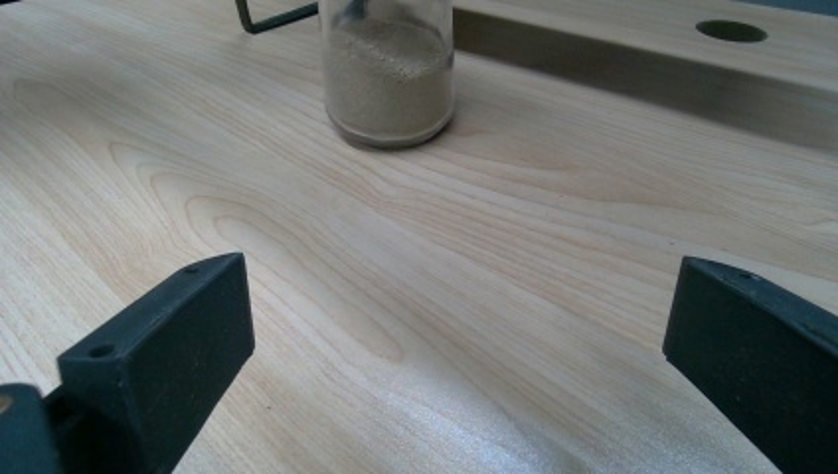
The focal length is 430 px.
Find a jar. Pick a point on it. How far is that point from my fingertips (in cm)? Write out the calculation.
Where the fingertips would meet: pixel (452, 261), depth ≈ 11.2 cm
Jar: pixel (390, 74), depth ≈ 17.0 cm
Ahead = object depth − fingertip depth = 17.0 − 11.2 = 5.8 cm
Right of the fingertips ≈ -2.0 cm
Down from the fingertips ≈ -7.1 cm
Total distance = √(ahead² + right² + down²) = √(5.8² + (-2.0)² + (-7.1)²) = 9.4 cm
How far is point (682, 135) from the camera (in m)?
0.195
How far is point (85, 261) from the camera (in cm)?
14.5
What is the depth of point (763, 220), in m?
0.156
